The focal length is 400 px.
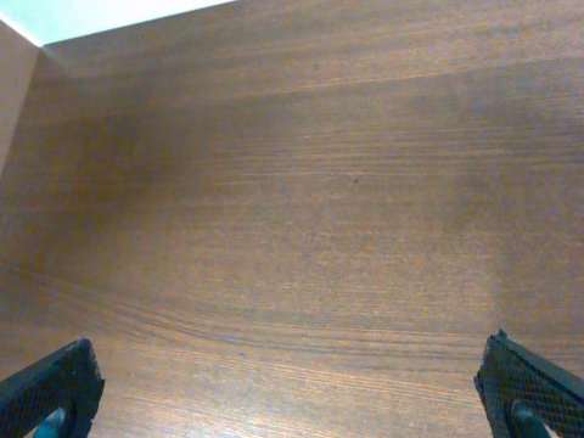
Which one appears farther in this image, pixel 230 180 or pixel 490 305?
pixel 230 180

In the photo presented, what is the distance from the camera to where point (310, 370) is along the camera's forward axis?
34.6 cm

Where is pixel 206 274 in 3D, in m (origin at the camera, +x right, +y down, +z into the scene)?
(-0.089, 0.058, 0.410)

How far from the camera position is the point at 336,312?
0.35 meters

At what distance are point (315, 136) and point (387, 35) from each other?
0.13 metres

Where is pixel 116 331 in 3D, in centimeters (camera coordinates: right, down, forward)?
(-19.3, 12.3, 43.0)

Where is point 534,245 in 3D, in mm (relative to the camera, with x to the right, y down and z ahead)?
(193, 21, 312)

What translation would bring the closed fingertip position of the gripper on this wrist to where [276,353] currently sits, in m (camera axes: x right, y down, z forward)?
(-0.013, 0.089, 0.266)

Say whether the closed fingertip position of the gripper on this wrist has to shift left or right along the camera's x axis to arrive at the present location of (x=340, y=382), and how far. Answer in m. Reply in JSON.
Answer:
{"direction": "right", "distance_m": 0.041}

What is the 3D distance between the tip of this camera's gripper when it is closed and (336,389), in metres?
0.27

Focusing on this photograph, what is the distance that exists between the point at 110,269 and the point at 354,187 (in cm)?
29.6

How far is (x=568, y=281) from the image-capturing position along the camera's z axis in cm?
29.7

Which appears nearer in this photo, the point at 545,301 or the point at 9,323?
the point at 545,301

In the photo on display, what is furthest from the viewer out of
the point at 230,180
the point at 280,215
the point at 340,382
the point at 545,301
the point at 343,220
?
the point at 230,180

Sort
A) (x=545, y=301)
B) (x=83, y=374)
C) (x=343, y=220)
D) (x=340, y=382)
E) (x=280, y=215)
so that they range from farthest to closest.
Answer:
(x=280, y=215), (x=343, y=220), (x=340, y=382), (x=545, y=301), (x=83, y=374)

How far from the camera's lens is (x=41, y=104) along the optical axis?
593 millimetres

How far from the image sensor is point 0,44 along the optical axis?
1.872ft

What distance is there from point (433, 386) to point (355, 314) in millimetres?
82

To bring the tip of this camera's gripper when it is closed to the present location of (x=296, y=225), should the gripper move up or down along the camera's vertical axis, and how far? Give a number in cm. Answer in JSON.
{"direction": "up", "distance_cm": 2.7}

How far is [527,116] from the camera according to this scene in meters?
0.34

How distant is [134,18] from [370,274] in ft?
1.63

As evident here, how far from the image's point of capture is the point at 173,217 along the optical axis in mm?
446

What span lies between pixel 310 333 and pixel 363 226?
10.8cm

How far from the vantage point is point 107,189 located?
1.625ft

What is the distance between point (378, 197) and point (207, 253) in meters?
0.19

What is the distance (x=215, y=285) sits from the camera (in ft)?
1.32

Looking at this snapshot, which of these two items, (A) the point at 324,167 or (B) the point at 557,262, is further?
(A) the point at 324,167
